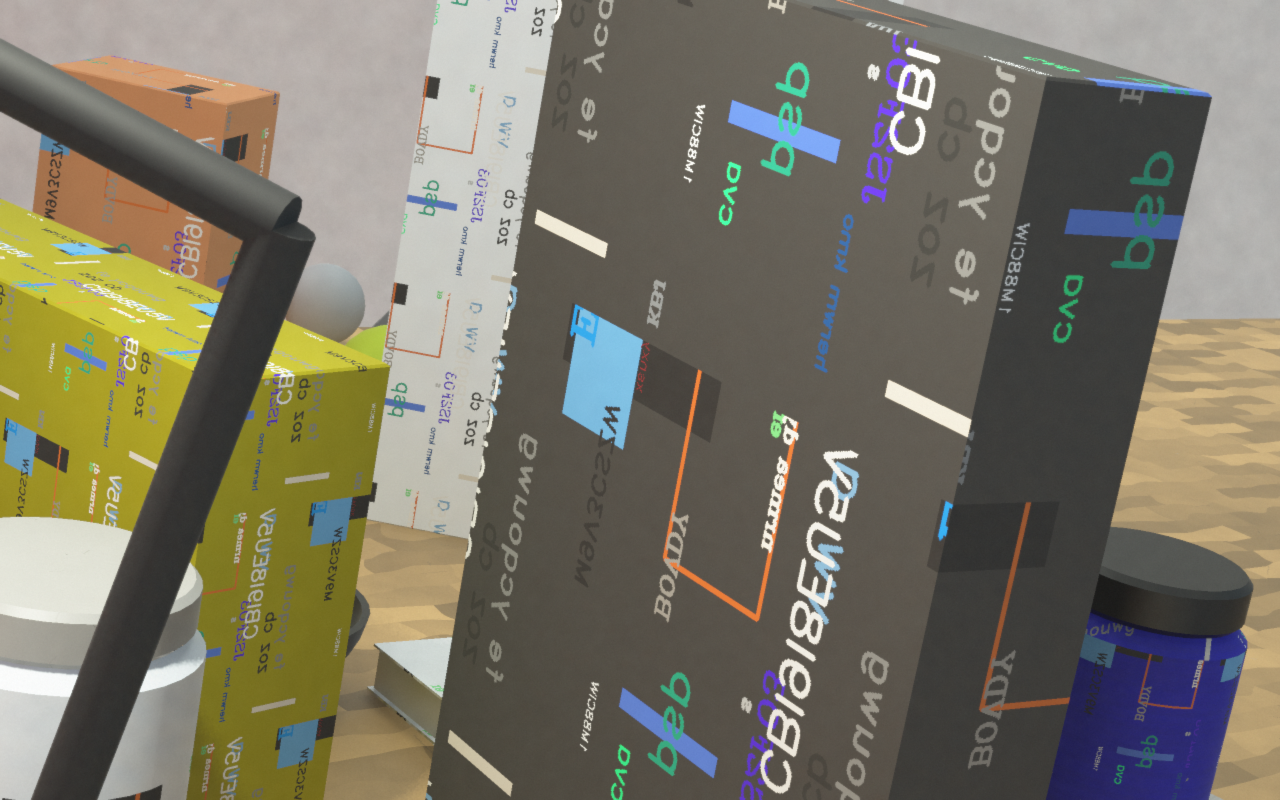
How far off is pixel (405,297) from whoever took this picture? No need to be exact.
Answer: Approximately 1.08 metres
How far off is pixel (367,532) from whoever took this picture? No need to be exact.
Answer: Approximately 1.09 metres
How far off is the jar located at (1154,673) from whoever took this picture? No need to be exact.
Answer: Approximately 0.72 metres
